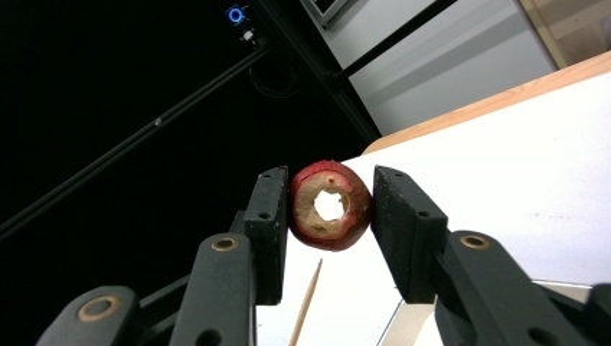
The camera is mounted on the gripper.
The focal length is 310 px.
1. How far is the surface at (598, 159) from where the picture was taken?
Approximately 8 in
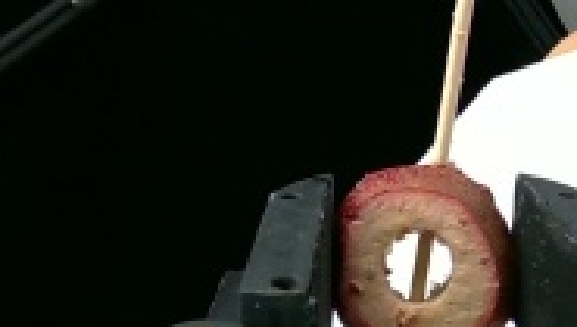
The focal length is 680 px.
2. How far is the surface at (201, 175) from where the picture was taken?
Approximately 51 in
